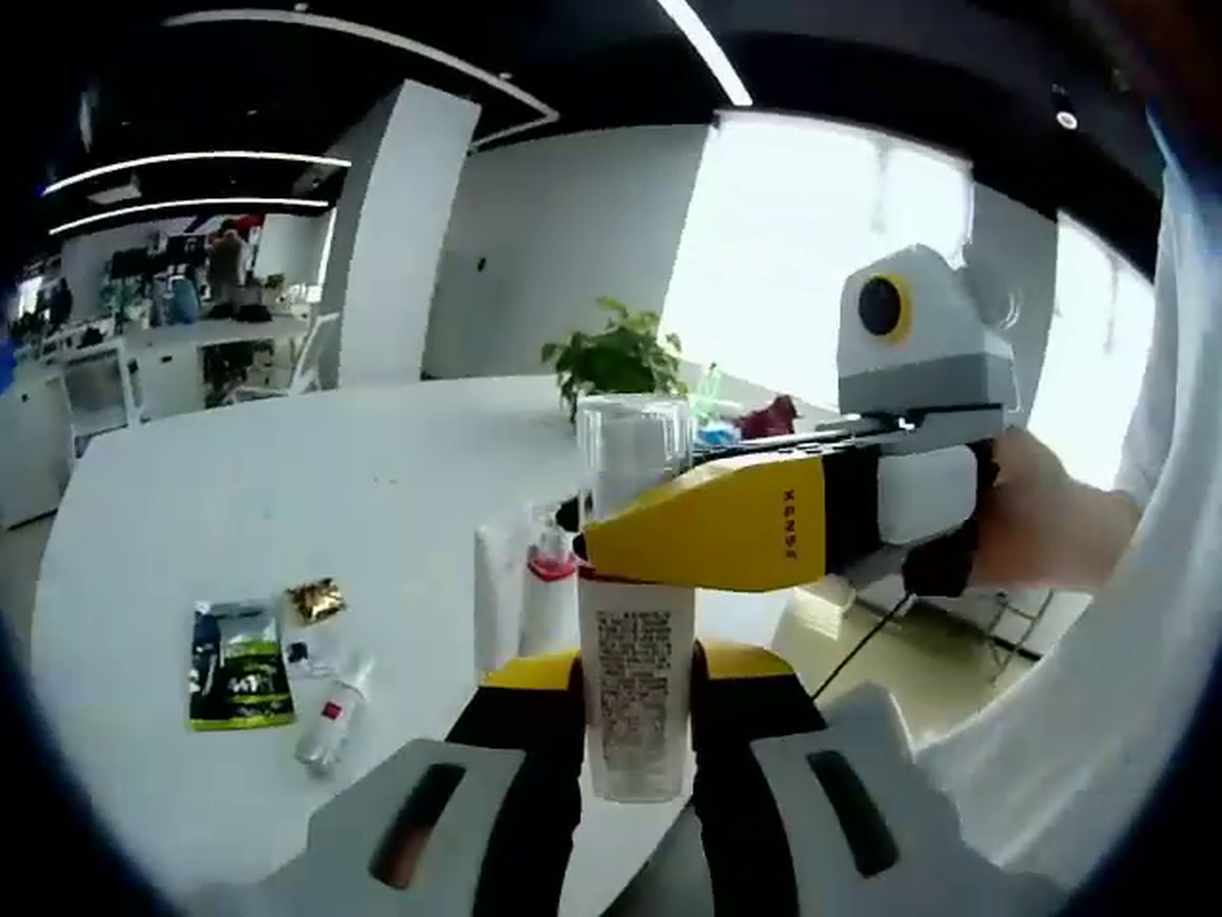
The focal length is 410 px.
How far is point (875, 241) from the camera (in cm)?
175.7
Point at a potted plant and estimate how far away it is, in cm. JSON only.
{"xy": [617, 362], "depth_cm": 97.1}
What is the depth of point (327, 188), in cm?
362.2
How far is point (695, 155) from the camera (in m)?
2.117
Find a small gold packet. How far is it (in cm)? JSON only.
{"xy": [316, 600], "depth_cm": 32.1}
